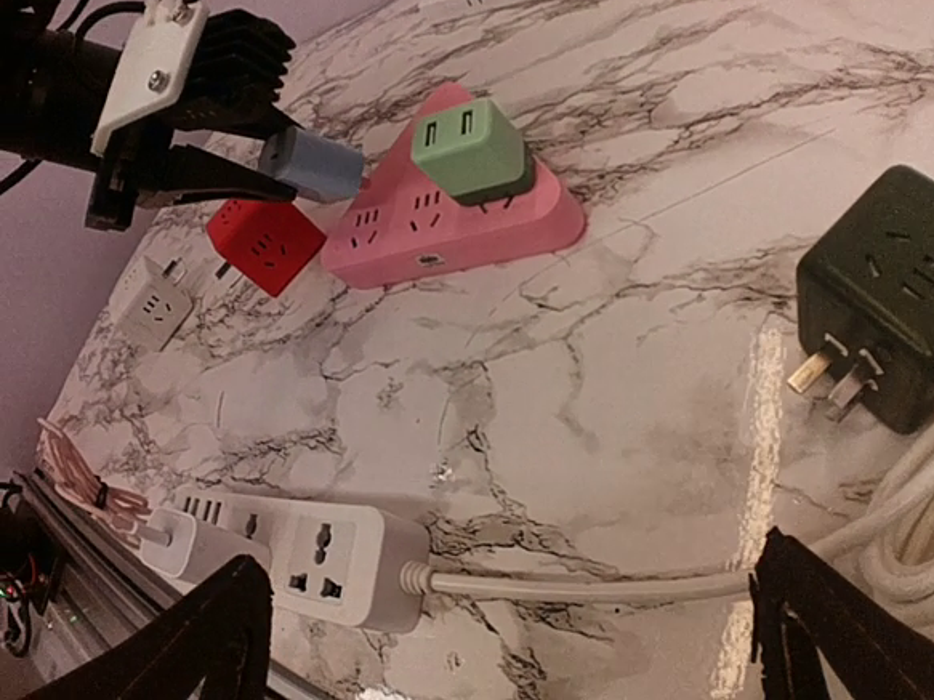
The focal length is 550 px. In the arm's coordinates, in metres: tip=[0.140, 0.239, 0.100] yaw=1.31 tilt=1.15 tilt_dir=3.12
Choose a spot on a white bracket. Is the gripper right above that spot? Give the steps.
White bracket: at (154, 45)
Where the gripper would land: (639, 617)
Offset right in the image ≈ -0.084 m
Offset up in the image ≈ 0.148 m
Image right, in the arm's axes = (cos(yaw), sin(yaw)) = (cos(1.31), sin(1.31)) = (0.258, 0.966)
Image up, in the arm's axes = (-sin(yaw), cos(yaw)) = (-0.966, 0.258)
Move = offset right * image right + offset up * image up = -0.084 * (0.258, 0.966) + 0.148 * (-0.966, 0.258) = (-0.165, -0.043) m
New position = tip + move = (0.140, 0.239) + (-0.165, -0.043) = (-0.025, 0.196) m
Length of the move = sqrt((-0.165)^2 + (-0.043)^2) = 0.171 m
Lined up (within 0.02 m)? 0.171 >= 0.02, so no
